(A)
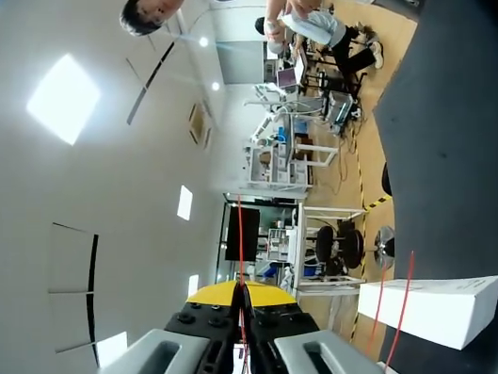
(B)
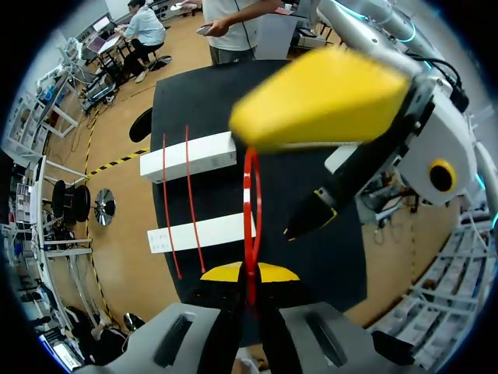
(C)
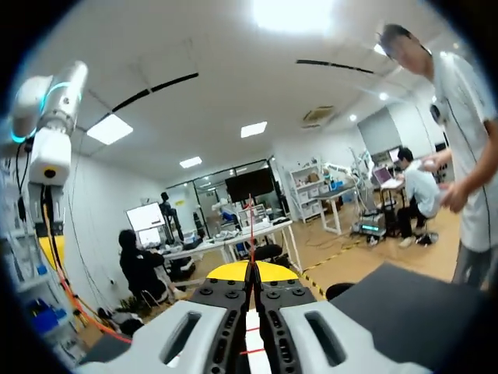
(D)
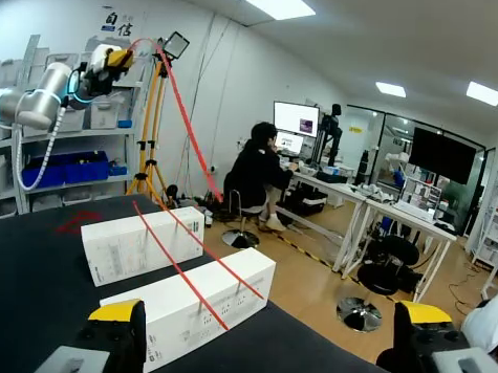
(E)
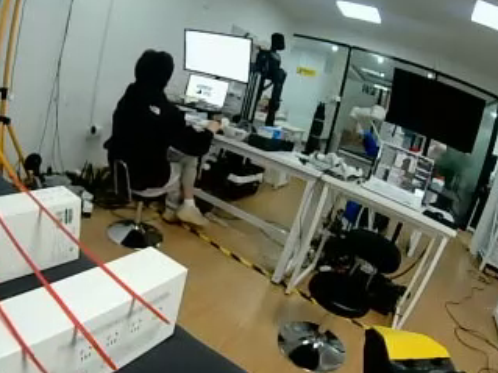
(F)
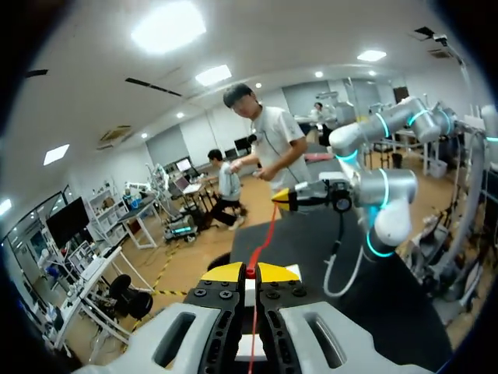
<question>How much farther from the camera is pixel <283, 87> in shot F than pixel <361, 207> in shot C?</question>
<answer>0.89 meters.</answer>
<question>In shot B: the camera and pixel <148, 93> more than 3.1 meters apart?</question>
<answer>No.</answer>
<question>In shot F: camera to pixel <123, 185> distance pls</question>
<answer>3.92 meters.</answer>
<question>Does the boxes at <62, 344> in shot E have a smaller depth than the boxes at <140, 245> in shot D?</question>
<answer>Yes.</answer>
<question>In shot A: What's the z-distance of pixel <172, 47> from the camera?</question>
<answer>2.47 meters.</answer>
